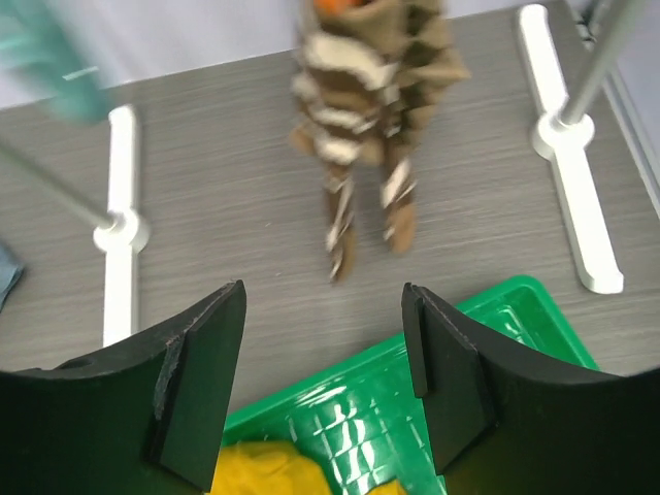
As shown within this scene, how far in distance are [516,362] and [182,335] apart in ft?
0.24

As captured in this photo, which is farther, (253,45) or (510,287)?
(253,45)

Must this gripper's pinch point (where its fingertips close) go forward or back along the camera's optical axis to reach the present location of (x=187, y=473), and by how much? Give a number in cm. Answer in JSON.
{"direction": "back", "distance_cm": 5.6}

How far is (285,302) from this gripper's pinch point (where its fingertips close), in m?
0.31

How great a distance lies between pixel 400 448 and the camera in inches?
15.03

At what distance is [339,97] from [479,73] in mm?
383

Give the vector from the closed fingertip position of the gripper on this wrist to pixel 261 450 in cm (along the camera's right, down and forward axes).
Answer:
(-5.9, 16.1, 20.3)

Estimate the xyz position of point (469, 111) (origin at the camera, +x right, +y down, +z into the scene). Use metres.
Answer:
(0.171, -0.167, 0.498)

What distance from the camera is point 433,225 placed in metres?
0.46

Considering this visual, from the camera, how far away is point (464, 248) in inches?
17.37

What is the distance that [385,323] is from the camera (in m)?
0.43

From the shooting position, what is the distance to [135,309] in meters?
0.46

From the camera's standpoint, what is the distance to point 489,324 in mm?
409

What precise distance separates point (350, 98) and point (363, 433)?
315 mm

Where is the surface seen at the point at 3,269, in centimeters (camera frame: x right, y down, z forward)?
(-39.8, 2.7, 48.4)

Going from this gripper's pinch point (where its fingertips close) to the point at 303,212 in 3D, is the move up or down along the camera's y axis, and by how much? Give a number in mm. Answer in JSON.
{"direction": "up", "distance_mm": 59}

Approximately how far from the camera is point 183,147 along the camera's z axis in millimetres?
542

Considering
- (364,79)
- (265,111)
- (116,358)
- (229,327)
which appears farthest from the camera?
(265,111)

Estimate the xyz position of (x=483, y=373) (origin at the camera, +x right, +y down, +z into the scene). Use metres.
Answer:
(0.029, 0.025, 0.078)

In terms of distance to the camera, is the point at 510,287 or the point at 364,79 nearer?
the point at 364,79

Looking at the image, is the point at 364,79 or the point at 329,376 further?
the point at 329,376

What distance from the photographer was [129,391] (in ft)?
0.22

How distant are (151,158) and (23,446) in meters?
0.56

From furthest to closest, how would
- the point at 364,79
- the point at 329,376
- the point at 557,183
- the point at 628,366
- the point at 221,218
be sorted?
the point at 221,218
the point at 557,183
the point at 628,366
the point at 329,376
the point at 364,79

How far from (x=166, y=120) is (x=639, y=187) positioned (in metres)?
0.59

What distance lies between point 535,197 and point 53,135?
0.66 metres

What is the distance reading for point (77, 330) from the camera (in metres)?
0.47
